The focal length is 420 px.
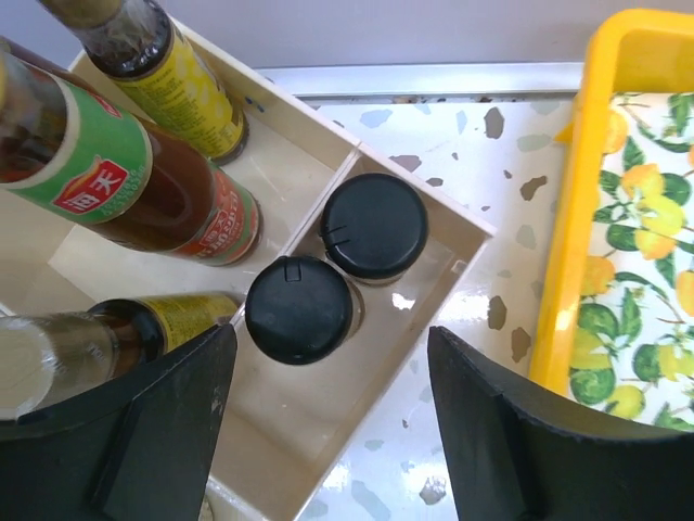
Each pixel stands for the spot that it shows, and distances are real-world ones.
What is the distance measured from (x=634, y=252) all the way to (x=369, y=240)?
6.40 inches

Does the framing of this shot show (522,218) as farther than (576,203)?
Yes

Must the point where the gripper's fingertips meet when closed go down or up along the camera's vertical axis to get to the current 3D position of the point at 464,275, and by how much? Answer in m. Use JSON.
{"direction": "up", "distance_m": 0.019}

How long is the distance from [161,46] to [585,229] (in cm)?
20.3

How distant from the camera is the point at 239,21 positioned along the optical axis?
24.9 centimetres

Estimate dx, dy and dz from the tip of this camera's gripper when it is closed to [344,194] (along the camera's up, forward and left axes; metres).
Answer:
(0.051, 0.013, -0.005)

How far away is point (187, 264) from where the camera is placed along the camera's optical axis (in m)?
0.27

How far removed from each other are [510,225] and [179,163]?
0.19 metres

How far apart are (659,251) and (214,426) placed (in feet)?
0.78

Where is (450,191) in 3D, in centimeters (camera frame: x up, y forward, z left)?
(4.5, 26.5, -6.1)

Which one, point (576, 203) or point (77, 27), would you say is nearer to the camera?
point (77, 27)

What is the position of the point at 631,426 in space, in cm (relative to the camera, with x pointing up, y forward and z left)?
(-2.5, 6.6, -4.4)

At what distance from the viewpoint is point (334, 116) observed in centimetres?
27.7

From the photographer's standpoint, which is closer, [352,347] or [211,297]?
[211,297]

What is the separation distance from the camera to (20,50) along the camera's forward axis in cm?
10.6

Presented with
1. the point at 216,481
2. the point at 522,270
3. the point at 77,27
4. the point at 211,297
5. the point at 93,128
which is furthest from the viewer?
the point at 522,270

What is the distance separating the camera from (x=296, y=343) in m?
0.16

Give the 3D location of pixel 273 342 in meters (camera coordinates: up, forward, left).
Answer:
(-0.029, 0.157, 0.030)

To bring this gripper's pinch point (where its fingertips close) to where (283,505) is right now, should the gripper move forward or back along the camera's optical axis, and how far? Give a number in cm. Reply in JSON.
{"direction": "forward", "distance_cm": 4.8}

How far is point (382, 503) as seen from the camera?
253 millimetres

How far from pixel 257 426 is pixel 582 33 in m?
0.31

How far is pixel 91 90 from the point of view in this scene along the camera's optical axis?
13.0 centimetres

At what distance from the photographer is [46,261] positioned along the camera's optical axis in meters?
0.27

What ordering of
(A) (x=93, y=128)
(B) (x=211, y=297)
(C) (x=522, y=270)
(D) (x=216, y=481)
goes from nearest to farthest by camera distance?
(A) (x=93, y=128) < (D) (x=216, y=481) < (B) (x=211, y=297) < (C) (x=522, y=270)

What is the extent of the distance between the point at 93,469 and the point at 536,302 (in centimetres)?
24.3

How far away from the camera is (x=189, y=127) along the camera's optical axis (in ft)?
0.71

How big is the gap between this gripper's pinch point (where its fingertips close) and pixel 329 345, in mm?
10
